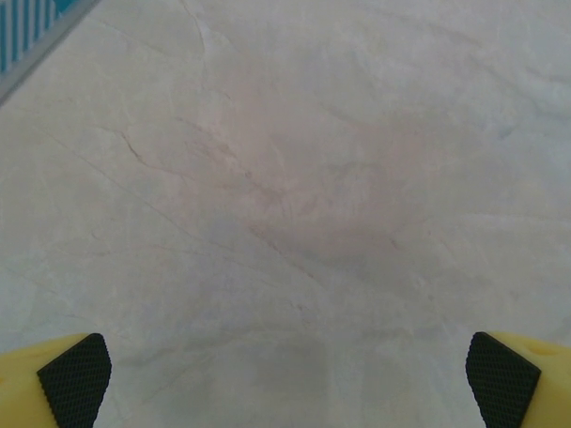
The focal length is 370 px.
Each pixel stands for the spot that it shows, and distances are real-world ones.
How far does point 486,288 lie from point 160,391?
5.59 inches

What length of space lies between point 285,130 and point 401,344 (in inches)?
4.51

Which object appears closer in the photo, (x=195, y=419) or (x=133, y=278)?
(x=195, y=419)

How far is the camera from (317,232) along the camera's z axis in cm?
16.9

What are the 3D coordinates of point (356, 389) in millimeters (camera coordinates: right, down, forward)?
(28, 69, 143)

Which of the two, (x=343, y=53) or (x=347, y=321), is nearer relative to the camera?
(x=347, y=321)

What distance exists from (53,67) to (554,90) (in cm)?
28.0

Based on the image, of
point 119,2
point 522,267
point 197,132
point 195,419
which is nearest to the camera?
point 195,419

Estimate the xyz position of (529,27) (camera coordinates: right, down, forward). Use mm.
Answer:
(143, -109, 214)

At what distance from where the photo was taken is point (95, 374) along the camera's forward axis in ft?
0.289

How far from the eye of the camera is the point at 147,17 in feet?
0.732

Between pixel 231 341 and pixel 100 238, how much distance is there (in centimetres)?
7.7

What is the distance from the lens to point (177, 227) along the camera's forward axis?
0.560 ft

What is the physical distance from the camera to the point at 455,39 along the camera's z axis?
212 mm

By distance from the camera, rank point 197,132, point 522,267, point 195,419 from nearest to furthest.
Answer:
point 195,419, point 522,267, point 197,132

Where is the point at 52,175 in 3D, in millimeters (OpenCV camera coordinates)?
(-117, -19, 182)

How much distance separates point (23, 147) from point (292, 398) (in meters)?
0.181

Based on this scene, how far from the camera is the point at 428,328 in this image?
15.2 cm

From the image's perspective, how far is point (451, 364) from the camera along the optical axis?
0.146m

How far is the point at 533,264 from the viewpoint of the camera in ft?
0.530

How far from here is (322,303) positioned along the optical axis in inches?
6.16

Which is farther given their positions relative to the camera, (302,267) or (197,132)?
(197,132)

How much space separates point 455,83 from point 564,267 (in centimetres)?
10.8
